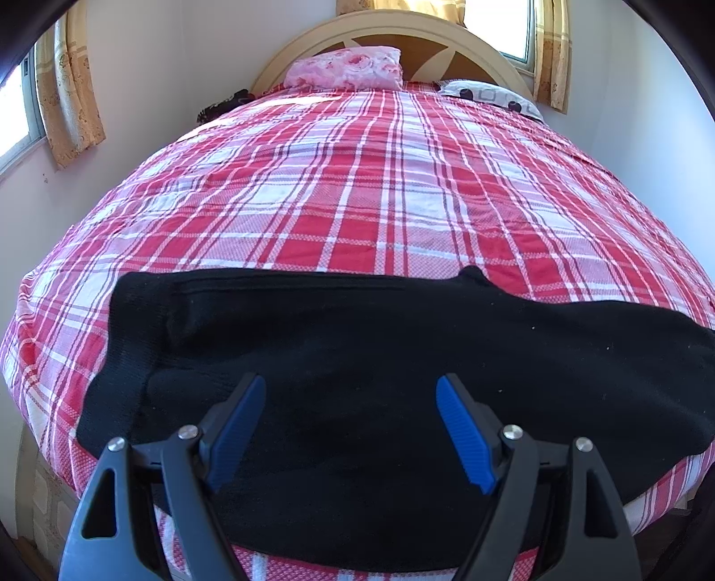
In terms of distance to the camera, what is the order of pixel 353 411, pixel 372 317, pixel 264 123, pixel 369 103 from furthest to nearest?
pixel 369 103 → pixel 264 123 → pixel 372 317 → pixel 353 411

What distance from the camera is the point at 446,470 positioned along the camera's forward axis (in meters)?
0.098

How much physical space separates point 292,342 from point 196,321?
5.6cm

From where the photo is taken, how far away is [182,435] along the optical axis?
0.207ft

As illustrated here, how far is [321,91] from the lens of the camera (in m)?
0.865

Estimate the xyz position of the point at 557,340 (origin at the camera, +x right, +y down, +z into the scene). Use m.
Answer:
(0.125, 0.021, 0.129)

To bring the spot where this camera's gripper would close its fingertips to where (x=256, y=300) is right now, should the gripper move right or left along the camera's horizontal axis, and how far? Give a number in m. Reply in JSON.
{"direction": "left", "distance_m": 0.050}

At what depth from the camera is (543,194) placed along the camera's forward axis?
286 millimetres

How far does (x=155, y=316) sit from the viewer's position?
0.134m

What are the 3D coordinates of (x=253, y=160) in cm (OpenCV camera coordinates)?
(-13.8, -20.9, 33.9)

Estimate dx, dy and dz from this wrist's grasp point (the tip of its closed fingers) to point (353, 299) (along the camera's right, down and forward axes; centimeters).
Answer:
(0.2, -3.8, 1.3)

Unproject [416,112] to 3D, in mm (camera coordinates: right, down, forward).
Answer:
(181, -517, 588)

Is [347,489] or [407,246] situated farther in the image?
[407,246]

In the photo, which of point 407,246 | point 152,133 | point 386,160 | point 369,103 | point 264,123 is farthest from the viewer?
point 152,133

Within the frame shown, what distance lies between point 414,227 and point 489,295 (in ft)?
0.344

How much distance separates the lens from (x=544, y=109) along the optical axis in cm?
103.8

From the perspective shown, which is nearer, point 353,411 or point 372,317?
point 353,411

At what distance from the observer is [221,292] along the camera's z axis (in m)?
0.141

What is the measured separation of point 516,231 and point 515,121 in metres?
0.892

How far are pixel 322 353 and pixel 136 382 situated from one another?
10.9 centimetres

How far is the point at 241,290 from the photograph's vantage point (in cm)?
14.2

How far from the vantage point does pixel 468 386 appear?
121mm

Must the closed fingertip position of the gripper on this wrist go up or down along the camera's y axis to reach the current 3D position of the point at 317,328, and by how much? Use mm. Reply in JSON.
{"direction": "up", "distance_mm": 23}

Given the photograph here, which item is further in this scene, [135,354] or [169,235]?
[169,235]

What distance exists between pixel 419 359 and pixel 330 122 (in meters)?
0.499

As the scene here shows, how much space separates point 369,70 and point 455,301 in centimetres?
119.9

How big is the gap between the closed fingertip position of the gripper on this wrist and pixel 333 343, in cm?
1.8
